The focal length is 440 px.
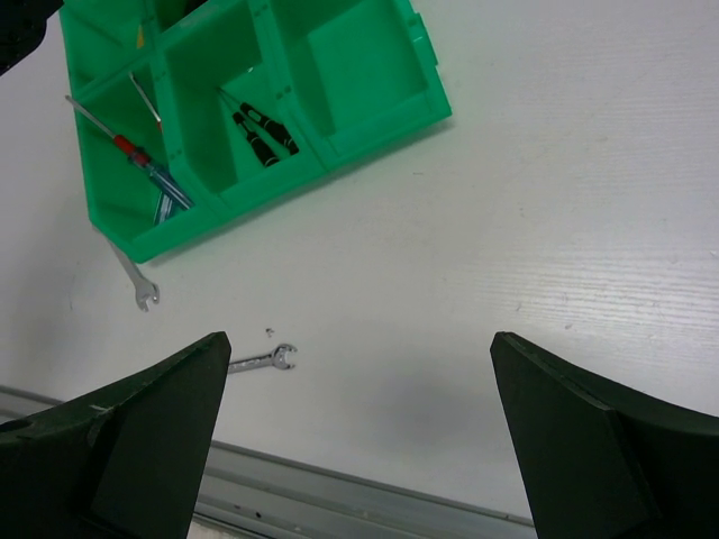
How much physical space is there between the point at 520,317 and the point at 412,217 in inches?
4.93

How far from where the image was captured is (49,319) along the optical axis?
21.87 inches

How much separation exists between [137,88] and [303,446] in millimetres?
392

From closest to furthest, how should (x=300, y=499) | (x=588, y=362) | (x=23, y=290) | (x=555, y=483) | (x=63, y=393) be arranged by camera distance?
(x=555, y=483), (x=588, y=362), (x=300, y=499), (x=63, y=393), (x=23, y=290)

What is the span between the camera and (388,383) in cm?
38.3

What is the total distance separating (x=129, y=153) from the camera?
457mm

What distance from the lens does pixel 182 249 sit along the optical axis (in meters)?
0.488

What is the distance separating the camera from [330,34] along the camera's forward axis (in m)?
0.447

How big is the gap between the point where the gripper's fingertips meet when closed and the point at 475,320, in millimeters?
233

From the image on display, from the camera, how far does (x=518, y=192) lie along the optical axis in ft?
1.191

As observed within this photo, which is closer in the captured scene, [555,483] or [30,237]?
[555,483]

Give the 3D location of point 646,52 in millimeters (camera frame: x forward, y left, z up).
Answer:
(342, -221, 173)

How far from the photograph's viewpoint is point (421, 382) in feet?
1.222

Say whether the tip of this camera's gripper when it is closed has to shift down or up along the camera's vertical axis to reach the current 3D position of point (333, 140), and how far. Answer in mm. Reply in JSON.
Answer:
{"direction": "up", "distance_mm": 137}

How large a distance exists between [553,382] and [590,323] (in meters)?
0.262

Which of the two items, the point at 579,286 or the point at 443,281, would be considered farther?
the point at 443,281

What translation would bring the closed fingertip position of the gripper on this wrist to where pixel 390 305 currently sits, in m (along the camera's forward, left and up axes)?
(0.243, -0.024, -0.006)

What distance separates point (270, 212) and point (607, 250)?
30.7 cm

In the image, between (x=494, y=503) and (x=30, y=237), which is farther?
(x=30, y=237)

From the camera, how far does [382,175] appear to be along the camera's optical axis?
1.345ft

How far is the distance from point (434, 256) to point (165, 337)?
0.308 meters

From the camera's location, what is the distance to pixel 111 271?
1.721ft

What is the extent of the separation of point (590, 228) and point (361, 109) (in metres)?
0.232

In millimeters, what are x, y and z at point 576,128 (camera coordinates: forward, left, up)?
(353, -170, 116)

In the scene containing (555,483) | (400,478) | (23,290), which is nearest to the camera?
(555,483)

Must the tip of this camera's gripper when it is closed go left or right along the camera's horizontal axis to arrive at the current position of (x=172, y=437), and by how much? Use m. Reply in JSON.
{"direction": "left", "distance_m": 0.044}

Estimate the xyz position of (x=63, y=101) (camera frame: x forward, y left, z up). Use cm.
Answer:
(59.8, 41.3, 23.4)
